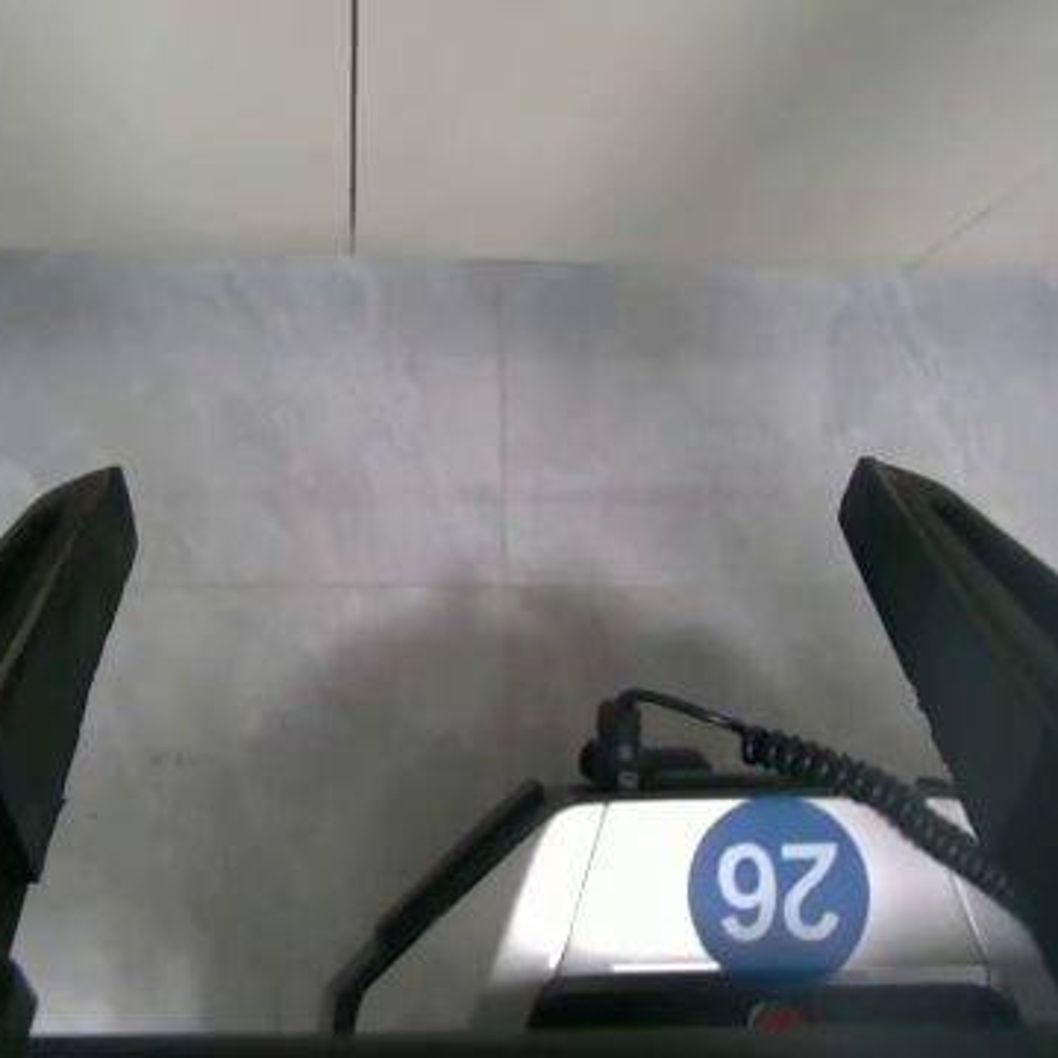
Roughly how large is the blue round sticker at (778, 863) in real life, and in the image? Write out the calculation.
Physical size ≈ 9.4 cm
Opposite edges: (778, 797), (778, 980)
Size in pixels = 980 - 797 = 183 px
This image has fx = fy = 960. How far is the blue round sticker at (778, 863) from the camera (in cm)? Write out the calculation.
Distance from the camera = focal length · physical size / size in pixels = 960 · 9.4 / 183 = 49.3 cm
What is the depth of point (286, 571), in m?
0.74
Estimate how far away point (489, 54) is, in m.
0.45
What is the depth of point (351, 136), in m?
0.52
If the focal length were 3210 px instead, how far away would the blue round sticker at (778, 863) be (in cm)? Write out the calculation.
Distance from the camera = focal length · physical size / size in pixels = 3210 · 9.4 / 183 = 164.9 cm
